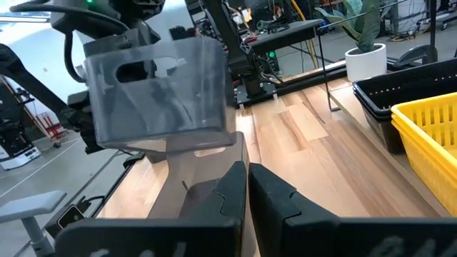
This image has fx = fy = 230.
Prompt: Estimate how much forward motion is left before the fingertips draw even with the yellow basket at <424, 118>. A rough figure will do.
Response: 12 centimeters forward.

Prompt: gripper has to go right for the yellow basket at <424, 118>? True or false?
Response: True.

